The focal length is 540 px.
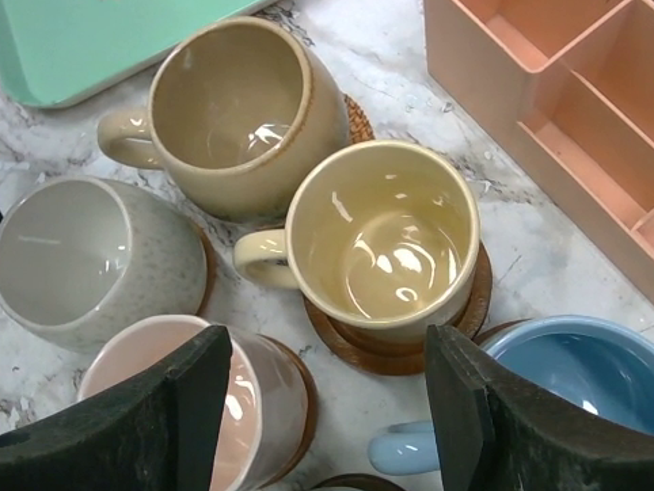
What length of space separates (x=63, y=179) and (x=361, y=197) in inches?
5.83

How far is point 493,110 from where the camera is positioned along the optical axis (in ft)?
0.987

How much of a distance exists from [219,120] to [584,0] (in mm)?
209

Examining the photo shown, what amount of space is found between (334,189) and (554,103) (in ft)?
0.453

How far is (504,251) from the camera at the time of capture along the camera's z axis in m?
0.310

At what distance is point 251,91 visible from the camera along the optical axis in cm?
31.4

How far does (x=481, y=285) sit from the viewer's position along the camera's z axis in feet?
0.978

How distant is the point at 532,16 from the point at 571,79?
7.4 centimetres

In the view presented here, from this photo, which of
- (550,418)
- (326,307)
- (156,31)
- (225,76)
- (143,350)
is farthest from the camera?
(156,31)

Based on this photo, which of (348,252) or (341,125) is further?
(348,252)

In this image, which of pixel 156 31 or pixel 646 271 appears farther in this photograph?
pixel 156 31

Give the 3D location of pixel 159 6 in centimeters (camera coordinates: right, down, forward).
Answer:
(-12.3, -17.6, 40.5)

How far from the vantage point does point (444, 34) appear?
0.293m

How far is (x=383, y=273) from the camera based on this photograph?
1.021 ft

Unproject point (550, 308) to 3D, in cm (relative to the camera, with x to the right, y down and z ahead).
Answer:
(12.7, 3.6, 29.6)

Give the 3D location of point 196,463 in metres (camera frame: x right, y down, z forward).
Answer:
(-0.028, 0.047, 0.114)

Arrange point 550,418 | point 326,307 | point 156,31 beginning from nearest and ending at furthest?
point 550,418, point 326,307, point 156,31

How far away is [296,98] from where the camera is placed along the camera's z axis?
12.14 inches

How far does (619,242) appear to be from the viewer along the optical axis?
0.273 meters

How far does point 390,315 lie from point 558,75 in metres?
0.152

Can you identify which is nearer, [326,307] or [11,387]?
[326,307]

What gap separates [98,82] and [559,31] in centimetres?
30.6

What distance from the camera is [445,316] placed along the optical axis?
0.781ft
